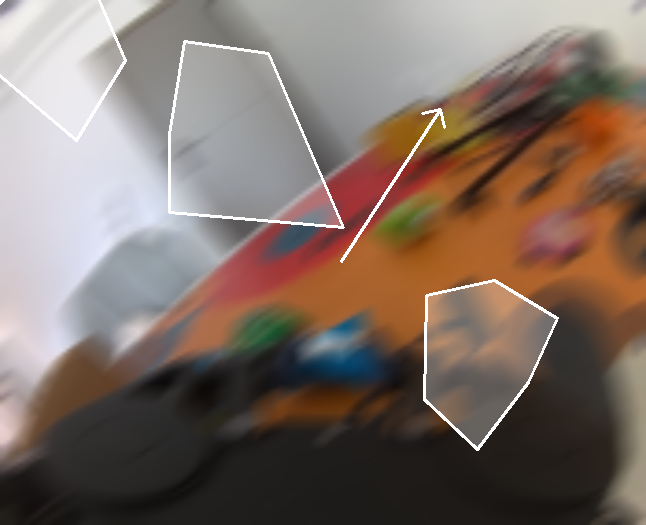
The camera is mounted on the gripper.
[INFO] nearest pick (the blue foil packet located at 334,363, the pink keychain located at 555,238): the blue foil packet
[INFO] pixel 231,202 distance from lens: 1727 mm
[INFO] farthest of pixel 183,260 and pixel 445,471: pixel 183,260
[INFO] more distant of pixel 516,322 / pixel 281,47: pixel 281,47
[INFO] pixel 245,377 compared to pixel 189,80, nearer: pixel 245,377
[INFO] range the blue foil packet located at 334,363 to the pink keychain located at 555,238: 143 mm
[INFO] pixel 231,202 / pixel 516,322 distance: 1795 mm
